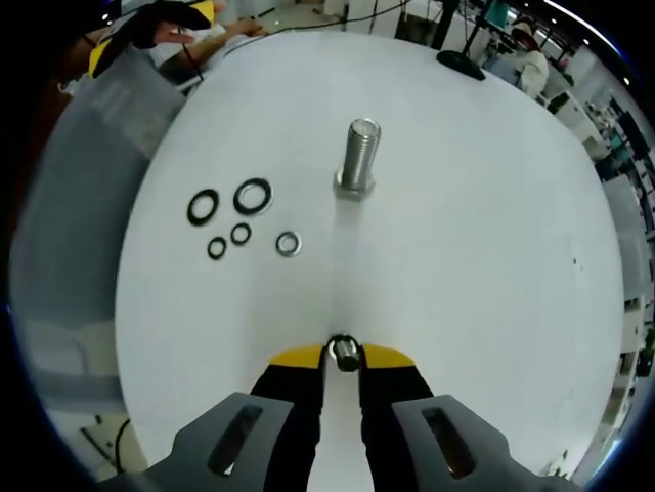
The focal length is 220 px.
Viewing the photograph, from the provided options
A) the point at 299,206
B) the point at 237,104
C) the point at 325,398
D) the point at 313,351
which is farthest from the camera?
the point at 237,104

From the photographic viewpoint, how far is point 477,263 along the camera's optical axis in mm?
159

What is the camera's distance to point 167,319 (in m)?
0.14

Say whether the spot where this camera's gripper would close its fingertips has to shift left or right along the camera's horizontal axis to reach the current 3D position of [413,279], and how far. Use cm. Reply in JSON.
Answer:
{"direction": "right", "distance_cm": 5.5}

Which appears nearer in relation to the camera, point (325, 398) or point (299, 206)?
point (325, 398)

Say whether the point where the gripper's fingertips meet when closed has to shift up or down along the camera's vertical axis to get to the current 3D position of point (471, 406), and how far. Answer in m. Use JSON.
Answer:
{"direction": "down", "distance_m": 0.076}

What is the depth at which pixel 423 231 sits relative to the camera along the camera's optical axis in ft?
0.54

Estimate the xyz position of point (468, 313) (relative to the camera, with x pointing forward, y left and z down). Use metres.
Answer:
(0.147, -0.109, 0.051)

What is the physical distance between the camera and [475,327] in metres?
0.14

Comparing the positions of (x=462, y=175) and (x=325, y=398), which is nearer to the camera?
(x=325, y=398)

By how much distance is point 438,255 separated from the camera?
0.521ft

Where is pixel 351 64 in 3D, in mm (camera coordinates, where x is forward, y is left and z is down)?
(231, -25, -272)

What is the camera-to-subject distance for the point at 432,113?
0.21 meters

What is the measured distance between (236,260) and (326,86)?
0.734ft

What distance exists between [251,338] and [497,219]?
24.4 centimetres

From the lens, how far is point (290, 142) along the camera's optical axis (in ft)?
0.60

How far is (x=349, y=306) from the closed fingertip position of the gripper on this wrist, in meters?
0.03

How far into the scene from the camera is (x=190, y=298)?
14.2 cm

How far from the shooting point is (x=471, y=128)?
20.6 cm

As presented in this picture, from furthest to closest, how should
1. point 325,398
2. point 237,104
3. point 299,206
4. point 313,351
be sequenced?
1. point 237,104
2. point 299,206
3. point 325,398
4. point 313,351

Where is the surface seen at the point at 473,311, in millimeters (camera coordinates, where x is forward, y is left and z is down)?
(148, -114, 50)

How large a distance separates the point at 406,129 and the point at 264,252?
184mm

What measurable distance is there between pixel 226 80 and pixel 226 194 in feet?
0.72

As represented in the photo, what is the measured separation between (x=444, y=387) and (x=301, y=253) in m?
0.16

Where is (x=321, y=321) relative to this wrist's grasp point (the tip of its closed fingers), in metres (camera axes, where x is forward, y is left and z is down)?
(0.018, 0.013, -0.013)

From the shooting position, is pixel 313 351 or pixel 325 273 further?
pixel 325 273

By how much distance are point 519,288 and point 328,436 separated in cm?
21.6
